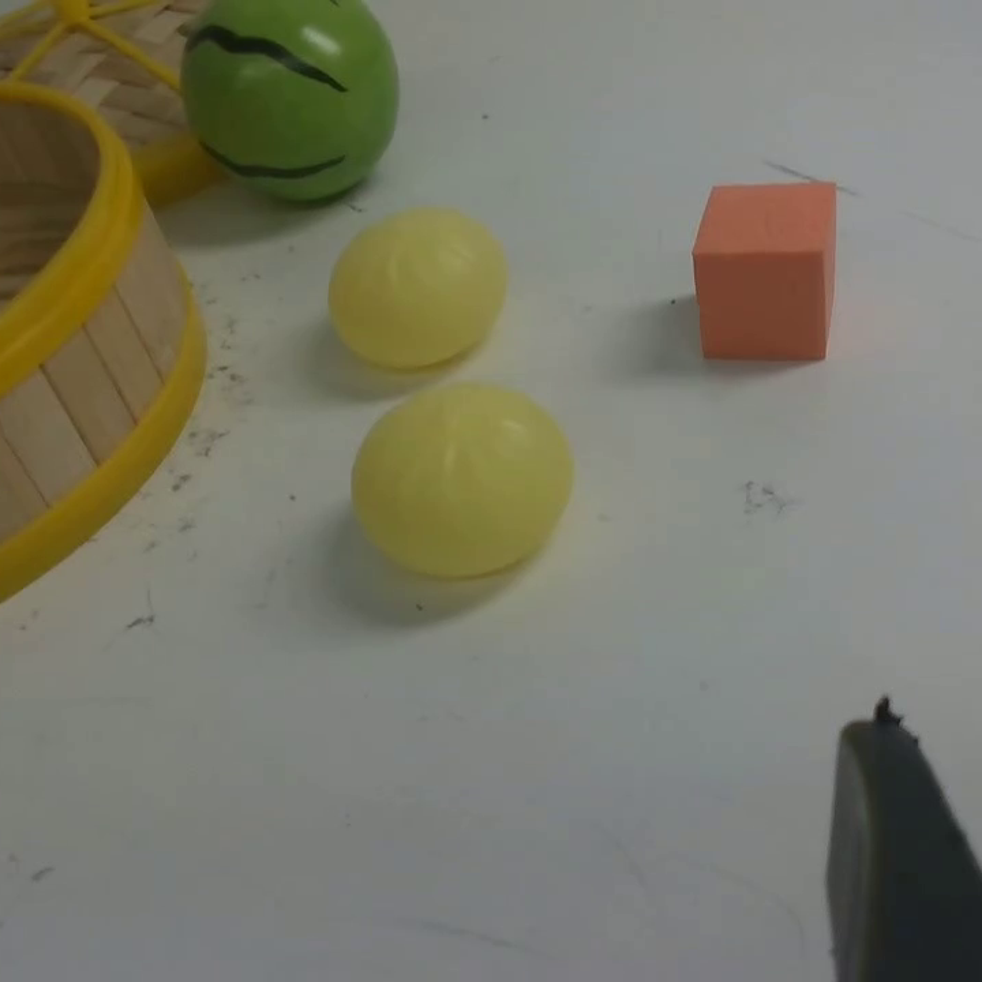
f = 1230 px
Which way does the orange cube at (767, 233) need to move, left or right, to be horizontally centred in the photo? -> left
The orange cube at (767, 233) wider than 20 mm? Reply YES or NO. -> YES
